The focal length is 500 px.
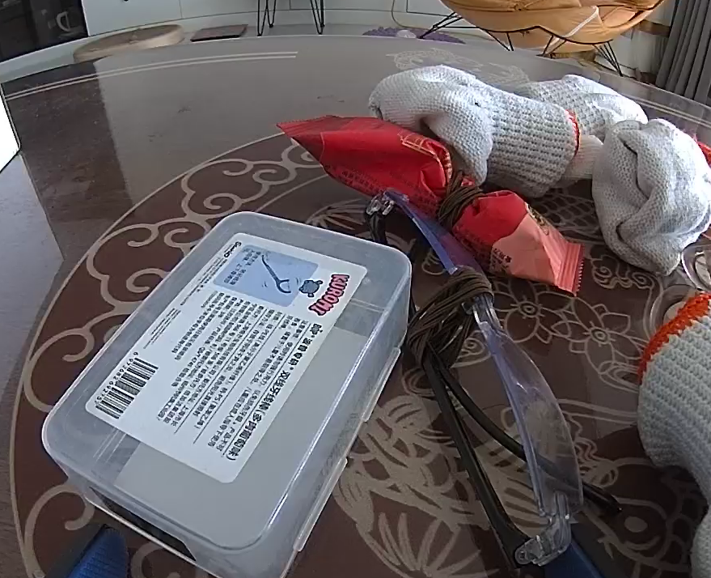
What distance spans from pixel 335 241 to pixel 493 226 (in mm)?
62

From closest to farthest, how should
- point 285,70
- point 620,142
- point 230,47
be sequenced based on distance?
point 620,142, point 285,70, point 230,47

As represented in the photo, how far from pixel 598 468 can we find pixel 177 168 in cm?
22.1

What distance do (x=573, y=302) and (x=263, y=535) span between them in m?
0.140

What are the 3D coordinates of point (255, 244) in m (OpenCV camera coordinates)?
(-0.027, -0.013, 0.134)

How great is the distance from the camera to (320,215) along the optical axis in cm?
20.2

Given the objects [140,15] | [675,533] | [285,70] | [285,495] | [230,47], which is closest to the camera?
[285,495]

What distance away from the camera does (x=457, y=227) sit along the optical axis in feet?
0.572

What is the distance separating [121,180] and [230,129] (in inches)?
2.67

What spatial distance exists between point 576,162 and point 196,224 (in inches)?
6.39

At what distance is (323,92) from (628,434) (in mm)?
264

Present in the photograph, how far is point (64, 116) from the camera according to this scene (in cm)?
30.9

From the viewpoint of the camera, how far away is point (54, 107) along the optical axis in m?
0.329

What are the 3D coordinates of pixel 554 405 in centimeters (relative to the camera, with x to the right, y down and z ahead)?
(5.0, 2.8, 11.6)

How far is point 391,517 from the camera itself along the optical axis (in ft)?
0.367

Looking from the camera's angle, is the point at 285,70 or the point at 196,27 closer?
the point at 285,70

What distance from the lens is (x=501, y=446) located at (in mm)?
127

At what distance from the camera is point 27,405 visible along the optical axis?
131 mm

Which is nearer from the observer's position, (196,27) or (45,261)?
(45,261)

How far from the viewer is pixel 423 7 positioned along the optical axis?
2.284 metres

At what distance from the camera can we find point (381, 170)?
0.184 metres

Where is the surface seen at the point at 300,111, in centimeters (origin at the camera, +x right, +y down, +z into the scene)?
(-3.1, -10.7, 28.3)

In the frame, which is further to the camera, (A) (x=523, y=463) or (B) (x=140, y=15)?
(B) (x=140, y=15)
